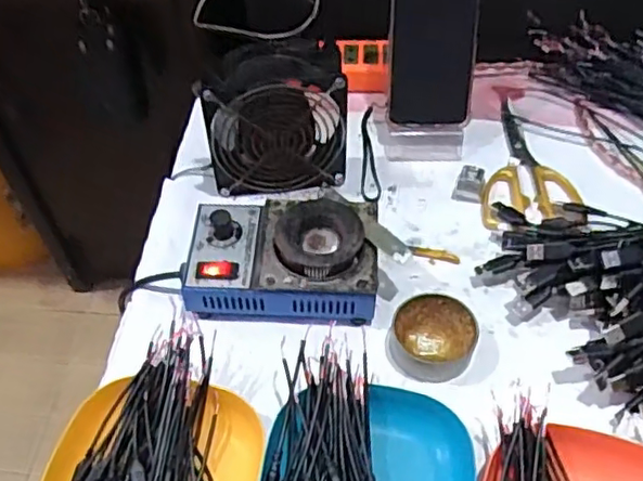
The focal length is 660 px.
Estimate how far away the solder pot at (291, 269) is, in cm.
52.9
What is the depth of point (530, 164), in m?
0.616
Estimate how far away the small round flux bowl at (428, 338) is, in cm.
50.9
